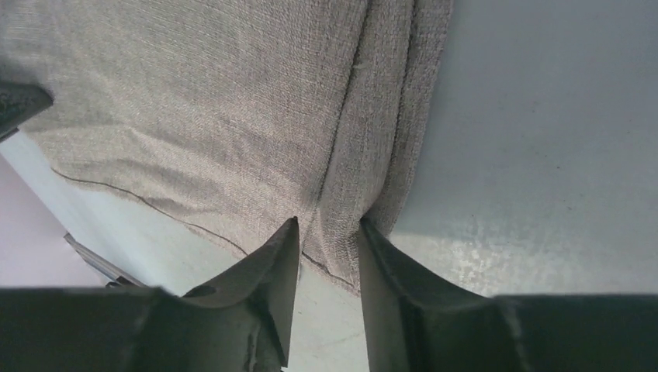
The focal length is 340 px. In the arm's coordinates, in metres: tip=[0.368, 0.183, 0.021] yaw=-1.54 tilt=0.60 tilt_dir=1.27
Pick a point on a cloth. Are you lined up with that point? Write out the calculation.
Cloth: pixel (236, 115)
Going straight down, the gripper lands at: (328, 224)
Offset right in the picture ≈ -0.051 m
Offset up in the picture ≈ 0.037 m
Picture right, in the arm's axes = (cos(yaw), sin(yaw)) = (cos(-1.54), sin(-1.54)) = (0.031, -1.000)
Picture up, in the arm's axes = (-sin(yaw), cos(yaw)) = (1.000, 0.031)
Move = offset right × picture right + offset up × picture up = -0.051 × (0.031, -1.000) + 0.037 × (1.000, 0.031) = (0.035, 0.052) m
New position = tip + move = (0.368, 0.183) + (0.035, 0.052) = (0.403, 0.235) m
Distance to move = √(0.035² + 0.052²) = 0.063 m
Lined up (within 0.02 m)? 0.063 ≥ 0.02, so no
